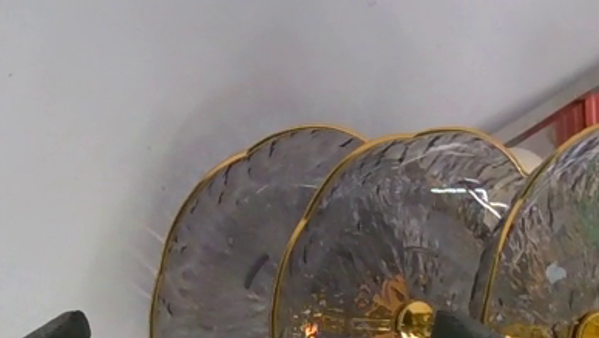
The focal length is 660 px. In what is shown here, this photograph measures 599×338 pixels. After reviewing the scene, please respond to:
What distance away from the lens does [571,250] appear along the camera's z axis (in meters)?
0.221

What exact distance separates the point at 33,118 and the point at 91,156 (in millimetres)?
39

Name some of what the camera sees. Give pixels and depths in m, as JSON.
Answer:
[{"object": "stand", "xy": [399, 320], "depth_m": 0.276}]

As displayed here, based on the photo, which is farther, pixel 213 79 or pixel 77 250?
pixel 213 79

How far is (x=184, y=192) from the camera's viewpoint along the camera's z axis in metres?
0.414

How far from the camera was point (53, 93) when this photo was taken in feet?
1.266

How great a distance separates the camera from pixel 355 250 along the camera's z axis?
0.281 meters

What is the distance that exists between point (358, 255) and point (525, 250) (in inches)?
3.29

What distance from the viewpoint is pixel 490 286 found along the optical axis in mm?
207

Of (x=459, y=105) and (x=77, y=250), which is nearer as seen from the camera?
(x=77, y=250)

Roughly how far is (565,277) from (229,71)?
0.277 meters

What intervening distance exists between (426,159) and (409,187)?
0.013 m

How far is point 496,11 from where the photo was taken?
0.563 meters

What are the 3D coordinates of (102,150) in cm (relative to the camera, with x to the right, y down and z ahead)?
(-11.8, -1.1, 39.4)

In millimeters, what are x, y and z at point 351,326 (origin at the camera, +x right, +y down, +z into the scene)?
(22, 67, 278)

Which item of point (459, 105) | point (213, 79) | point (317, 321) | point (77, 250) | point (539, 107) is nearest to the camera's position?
point (317, 321)

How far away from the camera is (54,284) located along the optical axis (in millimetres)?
368

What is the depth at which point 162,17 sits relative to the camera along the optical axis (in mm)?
426
